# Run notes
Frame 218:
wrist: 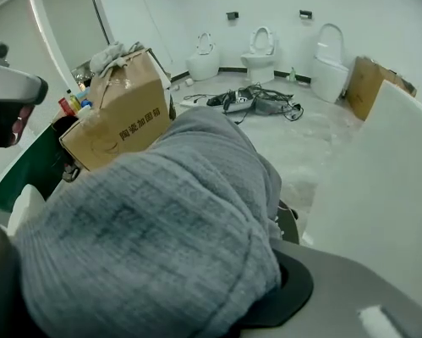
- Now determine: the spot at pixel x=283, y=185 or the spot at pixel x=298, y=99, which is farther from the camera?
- The spot at pixel x=298, y=99.
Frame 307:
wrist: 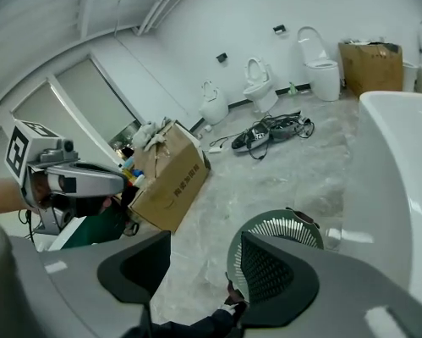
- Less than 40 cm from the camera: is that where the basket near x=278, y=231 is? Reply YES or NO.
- NO.
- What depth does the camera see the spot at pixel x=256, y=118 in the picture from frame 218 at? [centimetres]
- 99.6 cm.
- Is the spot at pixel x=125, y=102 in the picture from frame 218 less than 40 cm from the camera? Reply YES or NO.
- NO.
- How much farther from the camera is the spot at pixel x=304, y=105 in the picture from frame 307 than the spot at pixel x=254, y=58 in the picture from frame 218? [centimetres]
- 18.8 cm.
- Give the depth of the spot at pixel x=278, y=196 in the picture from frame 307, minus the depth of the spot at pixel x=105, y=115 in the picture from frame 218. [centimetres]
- 22.5 cm.
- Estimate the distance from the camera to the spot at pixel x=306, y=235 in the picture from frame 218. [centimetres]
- 44.8 cm.
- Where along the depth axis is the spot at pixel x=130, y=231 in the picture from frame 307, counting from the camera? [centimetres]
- 125.6 cm.
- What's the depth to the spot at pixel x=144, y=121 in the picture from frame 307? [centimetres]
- 208.3 cm.
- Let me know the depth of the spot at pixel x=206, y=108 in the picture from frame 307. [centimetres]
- 232.4 cm.
